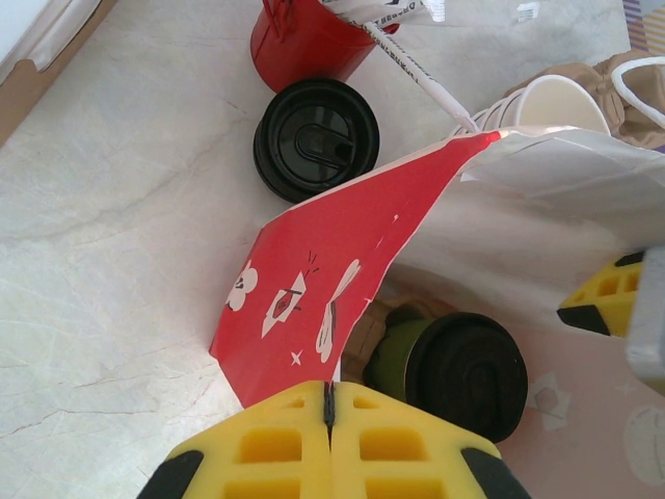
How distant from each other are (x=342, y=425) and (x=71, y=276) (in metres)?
0.277

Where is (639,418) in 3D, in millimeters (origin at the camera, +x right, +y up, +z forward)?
(173, -93, 224)

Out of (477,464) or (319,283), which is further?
(319,283)

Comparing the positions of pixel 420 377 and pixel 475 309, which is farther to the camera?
pixel 475 309

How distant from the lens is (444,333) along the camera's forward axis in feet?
0.857

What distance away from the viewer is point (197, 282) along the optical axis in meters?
0.314

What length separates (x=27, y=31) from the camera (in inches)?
9.15

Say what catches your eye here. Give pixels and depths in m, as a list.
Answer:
- red-and-white paper bag (313, 301): 0.164 m
- red cup (296, 43): 0.287 m

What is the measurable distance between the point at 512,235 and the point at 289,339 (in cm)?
12.6

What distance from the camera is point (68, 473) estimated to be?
269 millimetres

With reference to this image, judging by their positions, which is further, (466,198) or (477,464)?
(466,198)

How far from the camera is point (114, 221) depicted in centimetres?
29.5

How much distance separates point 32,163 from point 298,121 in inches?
7.41

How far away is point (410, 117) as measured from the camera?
41.2cm

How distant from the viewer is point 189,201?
0.317 m

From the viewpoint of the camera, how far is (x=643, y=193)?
141 mm

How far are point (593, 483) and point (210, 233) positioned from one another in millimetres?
299

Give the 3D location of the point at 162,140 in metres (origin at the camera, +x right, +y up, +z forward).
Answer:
(-0.127, 0.085, 0.314)
